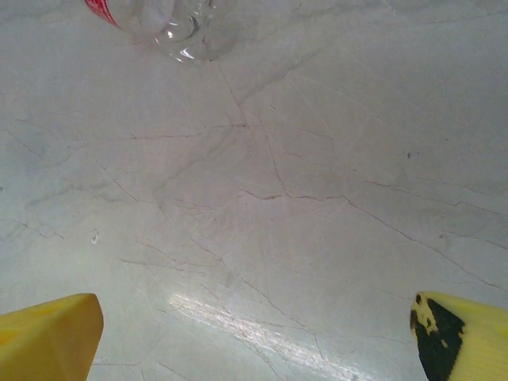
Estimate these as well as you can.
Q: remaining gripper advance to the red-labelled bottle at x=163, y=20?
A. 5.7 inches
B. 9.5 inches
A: A
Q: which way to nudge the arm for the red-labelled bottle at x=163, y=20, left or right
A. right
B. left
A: B
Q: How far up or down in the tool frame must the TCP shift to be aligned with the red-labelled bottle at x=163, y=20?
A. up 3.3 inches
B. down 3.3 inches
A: A
